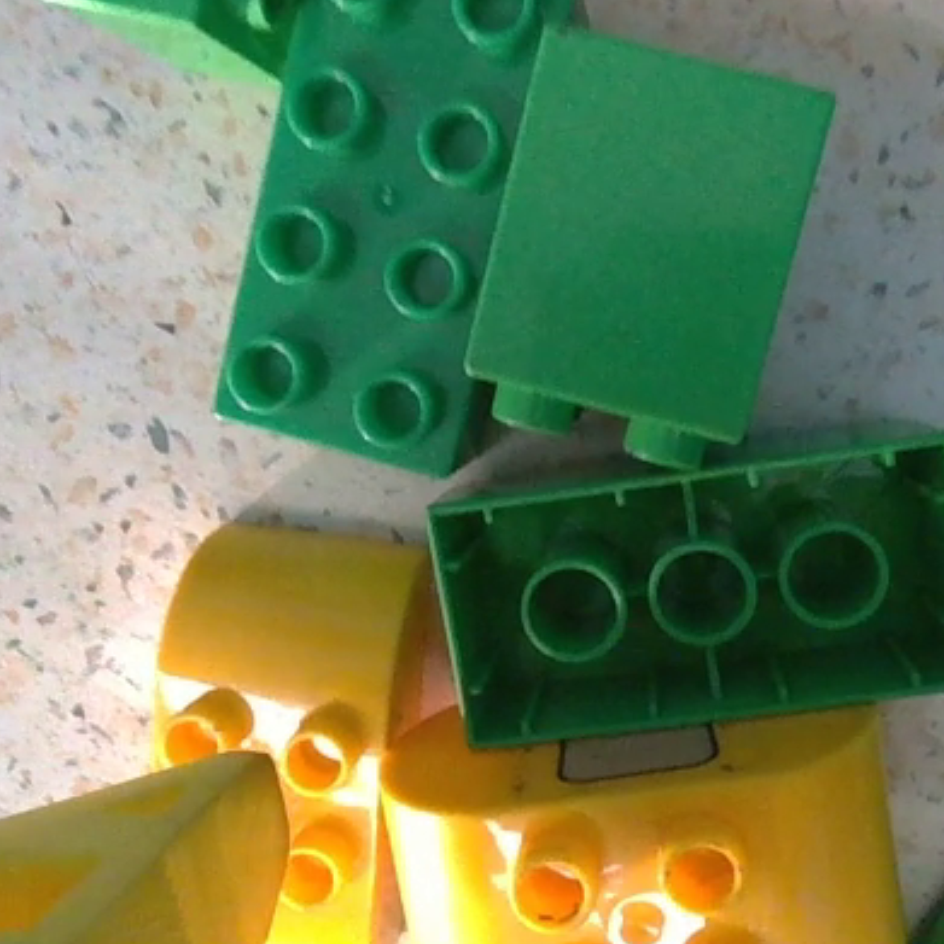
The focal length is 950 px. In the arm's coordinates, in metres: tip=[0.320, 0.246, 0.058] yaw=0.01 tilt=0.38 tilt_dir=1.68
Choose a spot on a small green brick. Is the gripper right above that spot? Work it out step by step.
Small green brick: at (655, 208)
Going straight down, the gripper lands at: (625, 745)
Offset right in the picture ≈ 0.004 m
Offset up in the picture ≈ 0.059 m
Picture right, in the arm's axes = (cos(yaw), sin(yaw)) = (cos(0.01), sin(0.01)) = (1.000, 0.010)
Picture up, in the arm's axes = (-sin(yaw), cos(yaw)) = (-0.010, 1.000)
Move = offset right · picture right + offset up · picture up = 0.004 · (1.000, 0.010) + 0.059 · (-0.010, 1.000) = (0.003, 0.059) m
New position = tip + move = (0.320, 0.246) + (0.003, 0.059) = (0.323, 0.305) m
Length of the move = √(0.003² + 0.059²) = 0.059 m
Lined up (within 0.02 m)? 0.059 ≥ 0.02, so no
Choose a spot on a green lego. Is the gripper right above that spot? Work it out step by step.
Green lego: at (788, 578)
Going straight down, the gripper lands at: (625, 745)
Offset right in the picture ≈ 0.020 m
Offset up in the picture ≈ 0.017 m
Picture right, in the arm's axes = (cos(yaw), sin(yaw)) = (cos(0.01), sin(0.01)) = (1.000, 0.010)
Picture up, in the arm's axes = (-sin(yaw), cos(yaw)) = (-0.010, 1.000)
Move = offset right · picture right + offset up · picture up = 0.020 · (1.000, 0.010) + 0.017 · (-0.010, 1.000) = (0.020, 0.017) m
New position = tip + move = (0.320, 0.246) + (0.020, 0.017) = (0.340, 0.263) m
Length of the move = √(0.020² + 0.017²) = 0.026 m
Lined up (within 0.02 m)? 0.026 ≥ 0.02, so no
